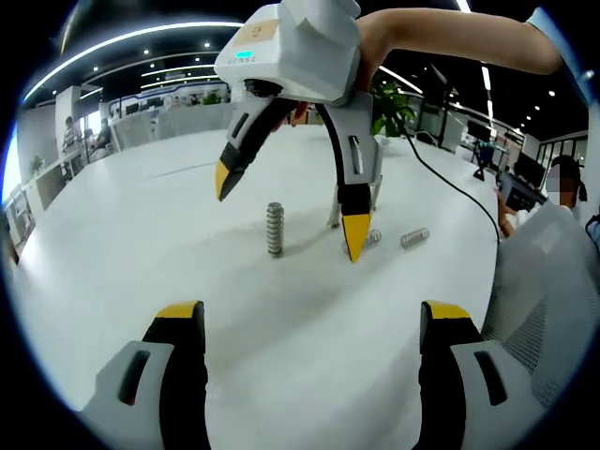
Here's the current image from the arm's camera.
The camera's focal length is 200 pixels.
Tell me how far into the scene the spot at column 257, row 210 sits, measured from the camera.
0.278 m

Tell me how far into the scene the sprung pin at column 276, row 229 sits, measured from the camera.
0.182 m

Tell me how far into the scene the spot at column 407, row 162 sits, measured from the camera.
0.658 m

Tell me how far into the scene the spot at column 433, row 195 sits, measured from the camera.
0.410 m

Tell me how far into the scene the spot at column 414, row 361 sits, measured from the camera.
0.111 m

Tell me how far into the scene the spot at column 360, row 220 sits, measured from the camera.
0.147 m

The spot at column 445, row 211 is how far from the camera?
0.344 m

